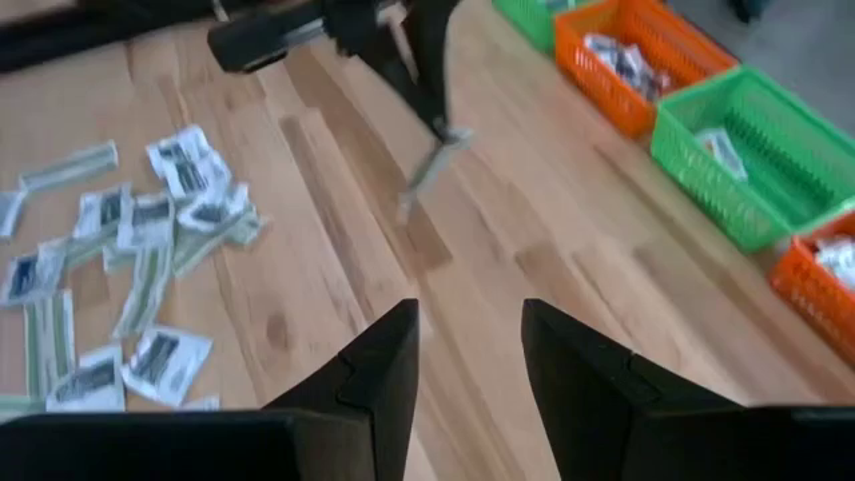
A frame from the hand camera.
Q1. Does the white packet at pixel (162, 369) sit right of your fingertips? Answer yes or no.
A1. no

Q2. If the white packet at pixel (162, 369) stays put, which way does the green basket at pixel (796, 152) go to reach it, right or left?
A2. left

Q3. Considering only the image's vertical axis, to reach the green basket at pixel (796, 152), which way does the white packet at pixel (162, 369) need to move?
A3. up

